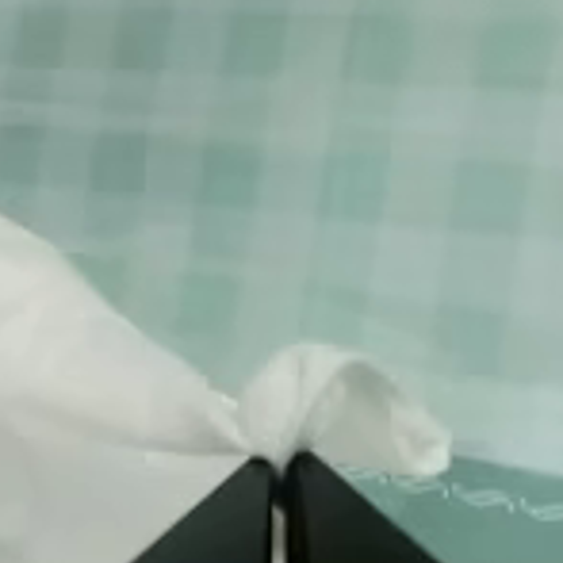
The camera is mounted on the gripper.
The camera's distance to point (522,55) comes out to 49.5 centimeters.
Between point (522,55) and point (90,204), the distance is 28.2 centimeters.
The scene depth at point (231,162) is 54.3 centimeters.
Straight-line distance, point (174,304) to point (446,262): 17.0 centimeters.
From where the picture was taken, point (174,304) is about 54.8 centimeters away.
